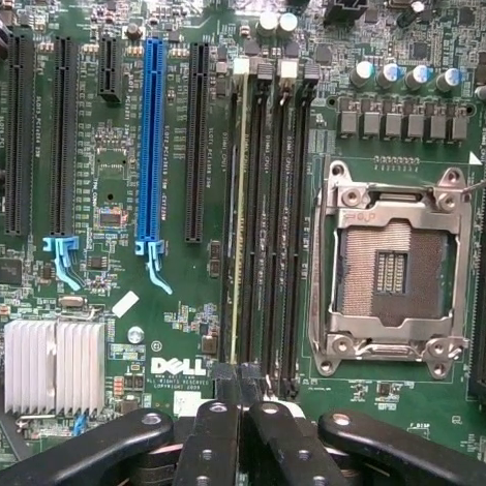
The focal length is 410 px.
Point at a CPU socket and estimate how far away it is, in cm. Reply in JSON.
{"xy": [399, 253], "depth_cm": 19.4}
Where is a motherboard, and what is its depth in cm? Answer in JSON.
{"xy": [234, 175], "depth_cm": 18.8}
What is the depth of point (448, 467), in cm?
8.1
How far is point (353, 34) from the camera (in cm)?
19.1
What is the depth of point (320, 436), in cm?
9.8
